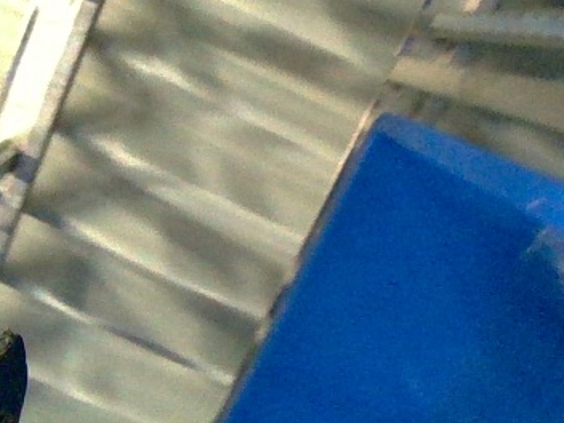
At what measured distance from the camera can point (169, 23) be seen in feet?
3.246

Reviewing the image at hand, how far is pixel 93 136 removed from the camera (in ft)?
3.397

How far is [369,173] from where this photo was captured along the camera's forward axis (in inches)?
21.04

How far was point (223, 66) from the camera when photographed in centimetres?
100.7

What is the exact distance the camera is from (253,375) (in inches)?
22.58

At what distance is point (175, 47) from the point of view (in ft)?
3.279

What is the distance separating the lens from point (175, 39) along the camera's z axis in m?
0.996
